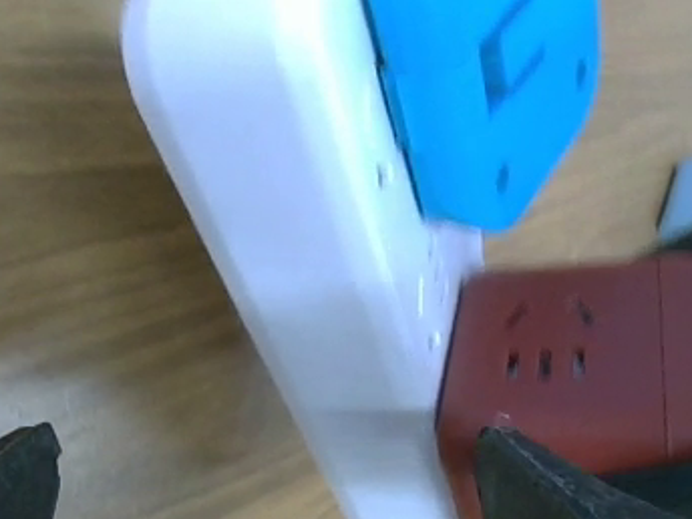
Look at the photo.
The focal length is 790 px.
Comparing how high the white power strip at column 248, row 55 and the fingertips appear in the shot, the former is higher.
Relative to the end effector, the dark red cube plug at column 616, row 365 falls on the right.
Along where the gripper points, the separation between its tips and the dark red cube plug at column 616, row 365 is 1 cm.
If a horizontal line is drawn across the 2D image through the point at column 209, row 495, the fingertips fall above it.
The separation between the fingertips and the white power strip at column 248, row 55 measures 7 cm.
